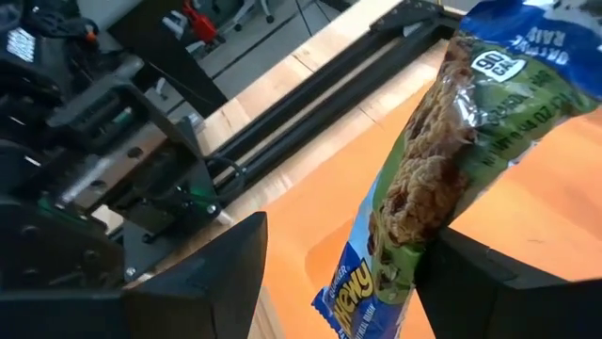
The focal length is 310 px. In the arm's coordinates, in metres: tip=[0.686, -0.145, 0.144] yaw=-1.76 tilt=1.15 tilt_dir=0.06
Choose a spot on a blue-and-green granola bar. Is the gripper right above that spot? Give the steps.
Blue-and-green granola bar: at (428, 179)
Going straight down, the gripper lands at: (421, 320)
Error right in the picture ~ 0.034 m
Error up in the picture ~ -0.009 m (measured parallel to the ground, though from here the point appears above the landing spot)
Picture right, in the arm's axes = (cos(yaw), sin(yaw)) = (cos(-1.76), sin(-1.76)) = (-0.188, -0.982)
Picture up, in the arm's axes = (-sin(yaw), cos(yaw)) = (0.982, -0.188)
Move = error right * picture right + error up * picture up = 0.034 * (-0.188, -0.982) + (-0.009) * (0.982, -0.188) = (-0.015, -0.032) m
New position = tip + move = (0.686, -0.145) + (-0.015, -0.032) = (0.671, -0.177) m
Length of the move = sqrt((-0.015)**2 + (-0.032)**2) = 0.035 m
Lined up (within 0.02 m)? 0.035 >= 0.02, so no
